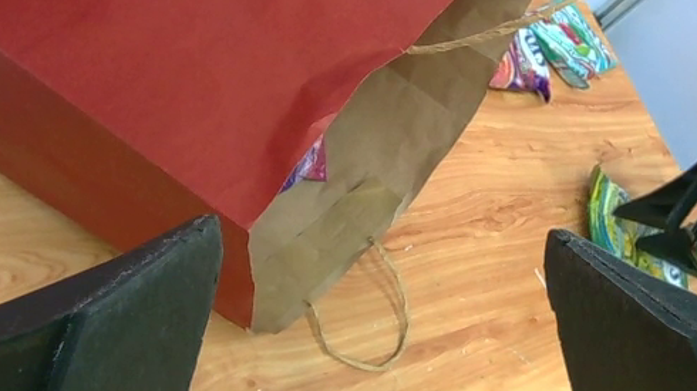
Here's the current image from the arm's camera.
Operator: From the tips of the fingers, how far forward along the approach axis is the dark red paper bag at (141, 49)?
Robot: Approx. 12.6 centimeters.
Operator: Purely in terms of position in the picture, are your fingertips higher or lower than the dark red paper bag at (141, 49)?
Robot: Lower.
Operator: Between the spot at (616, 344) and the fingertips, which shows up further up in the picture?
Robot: The fingertips.
